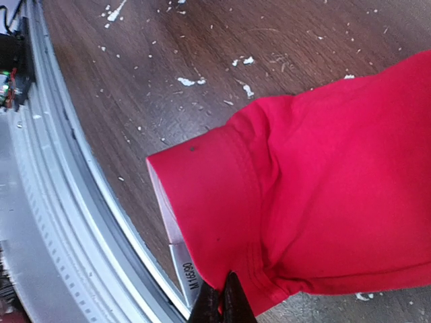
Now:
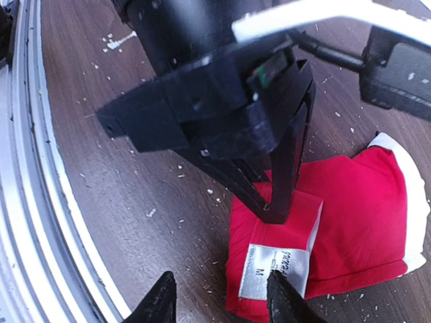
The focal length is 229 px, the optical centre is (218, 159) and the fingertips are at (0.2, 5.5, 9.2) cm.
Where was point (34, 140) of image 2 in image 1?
[77, 147]
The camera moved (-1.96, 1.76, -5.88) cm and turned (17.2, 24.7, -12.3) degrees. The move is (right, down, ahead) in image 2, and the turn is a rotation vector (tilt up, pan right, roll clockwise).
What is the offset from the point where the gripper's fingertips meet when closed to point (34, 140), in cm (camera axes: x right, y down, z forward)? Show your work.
In image 1: (77, 147)
Lens distortion: too large to triangulate
Depth by eye ~ 16.9 cm
Right of the camera ~ -17.7 cm
Down from the camera ~ -1.8 cm
From the fingertips = (right, down, depth) - fingertips = (-17.7, -1.8, 16.9) - (0.2, 5.5, 9.2) = (-17.9, -7.3, 7.7) cm
Between the fingers? no
